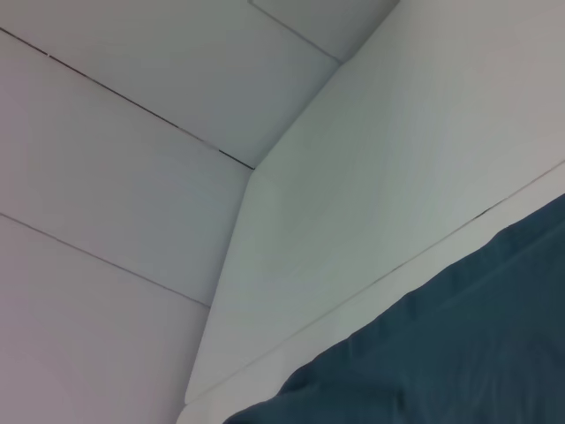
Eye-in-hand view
Operator: What's the depth of the spot at pixel (89,276) in this frame?
Robot: 1.026 meters
Operator: Which of the blue shirt at (441,354) and the spot at pixel (20,409) is the camera farther from?
Robot: The spot at pixel (20,409)
Operator: checking depth order, the spot at pixel (252,33) or the spot at pixel (439,293) nearer the camera?
Robot: The spot at pixel (439,293)
Operator: Say which is more distant from the camera: the spot at pixel (279,25) or the spot at pixel (173,200).
Robot: The spot at pixel (173,200)
Operator: How far do you reckon the spot at pixel (53,230) is from the blue shirt at (441,354)?
Robot: 0.832 meters
Operator: Straight-line distance, the spot at pixel (279,25) to the spot at pixel (173,200)?
Robot: 0.437 meters
Operator: What's the spatial distance between the spot at pixel (89,276) and the spot at pixel (439,293)?
Robot: 0.767 meters
Operator: depth of the spot at pixel (53,230)
Robot: 1.022 meters
